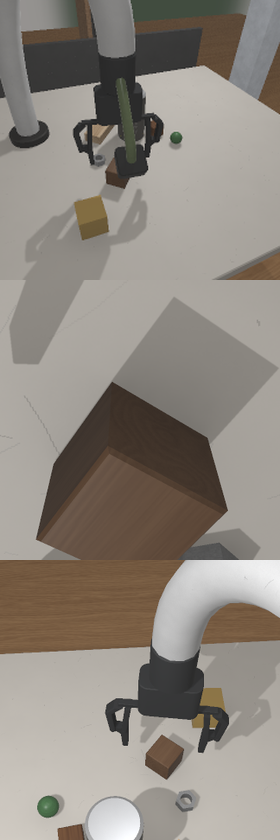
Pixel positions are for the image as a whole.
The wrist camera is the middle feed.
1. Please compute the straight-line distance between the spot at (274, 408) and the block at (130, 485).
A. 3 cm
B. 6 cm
B
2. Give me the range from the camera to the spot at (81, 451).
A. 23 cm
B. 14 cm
B
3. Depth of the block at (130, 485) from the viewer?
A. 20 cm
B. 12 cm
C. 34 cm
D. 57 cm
B
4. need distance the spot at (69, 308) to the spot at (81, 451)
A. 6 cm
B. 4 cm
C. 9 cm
B
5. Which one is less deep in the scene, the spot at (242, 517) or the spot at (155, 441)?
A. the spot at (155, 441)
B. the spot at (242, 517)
A
